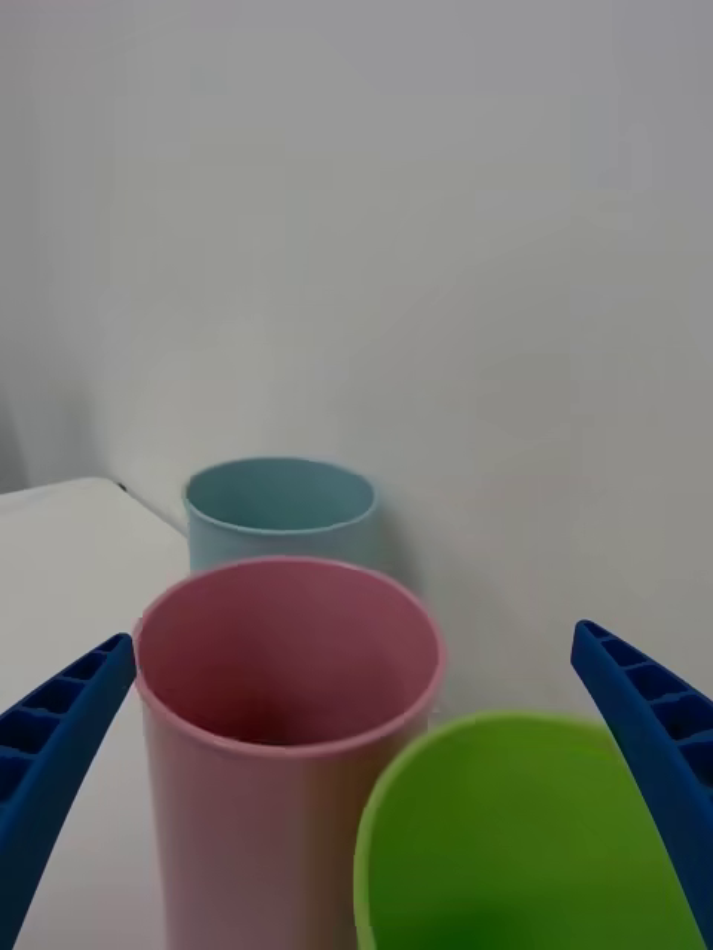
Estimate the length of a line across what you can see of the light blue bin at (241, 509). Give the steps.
Physical size ~ 15.0 cm
Opposite edges: (189, 514), (379, 513)
Apparent size = sqrt((379 - 189)**2 + (514 - 513)**2) = 190 px
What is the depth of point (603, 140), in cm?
35.0
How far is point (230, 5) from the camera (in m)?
0.55
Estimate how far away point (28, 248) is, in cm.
106.8
